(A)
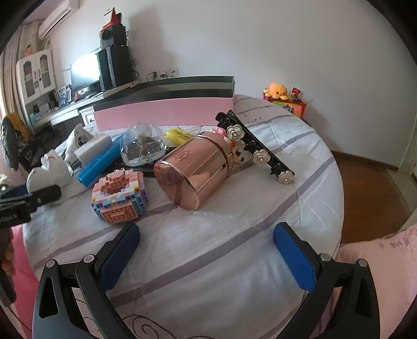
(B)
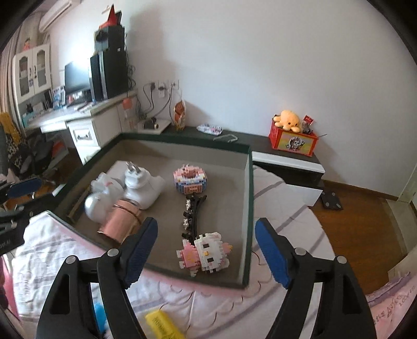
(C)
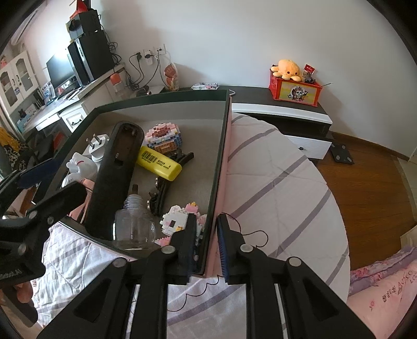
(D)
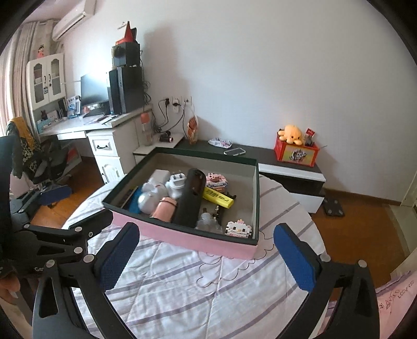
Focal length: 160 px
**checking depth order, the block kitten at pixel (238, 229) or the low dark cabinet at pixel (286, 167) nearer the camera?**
The block kitten sits closer.

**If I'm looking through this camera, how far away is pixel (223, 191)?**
The camera is 35.3 centimeters from pixel (223, 191).

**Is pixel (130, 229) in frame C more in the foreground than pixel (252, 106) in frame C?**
Yep

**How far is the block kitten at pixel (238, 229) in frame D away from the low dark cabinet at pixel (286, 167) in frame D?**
The distance is about 97.5 centimeters.

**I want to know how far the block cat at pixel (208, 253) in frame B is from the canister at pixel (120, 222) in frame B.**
Approximately 10.6 centimeters.

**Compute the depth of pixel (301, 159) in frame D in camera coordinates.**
About 105.7 centimeters from the camera.

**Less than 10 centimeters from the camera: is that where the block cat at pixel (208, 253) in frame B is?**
Nope

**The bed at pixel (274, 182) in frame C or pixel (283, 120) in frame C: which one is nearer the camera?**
I'd say the bed at pixel (274, 182) in frame C.

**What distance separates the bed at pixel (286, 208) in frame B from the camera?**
23.3 centimeters from the camera.

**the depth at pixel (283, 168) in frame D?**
102.9 centimeters.

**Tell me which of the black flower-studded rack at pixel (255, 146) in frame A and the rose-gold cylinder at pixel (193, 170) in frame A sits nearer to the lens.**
That would be the rose-gold cylinder.

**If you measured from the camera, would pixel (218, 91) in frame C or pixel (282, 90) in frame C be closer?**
Closer: pixel (218, 91) in frame C

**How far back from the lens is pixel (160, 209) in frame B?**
22.6 centimeters.

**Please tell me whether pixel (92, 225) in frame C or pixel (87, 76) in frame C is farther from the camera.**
Pixel (87, 76) in frame C sits farther back.

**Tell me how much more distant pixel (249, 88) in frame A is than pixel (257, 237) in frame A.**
Pixel (249, 88) in frame A sits 105.2 centimeters further back.

